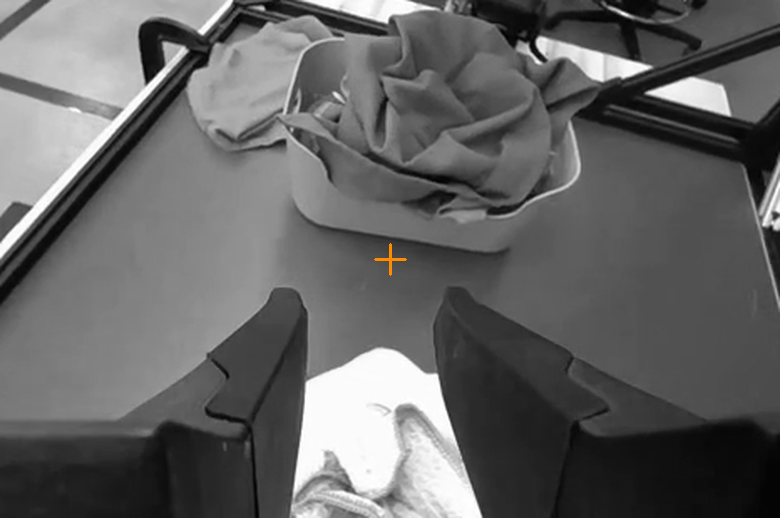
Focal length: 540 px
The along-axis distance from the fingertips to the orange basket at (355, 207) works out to 42cm.
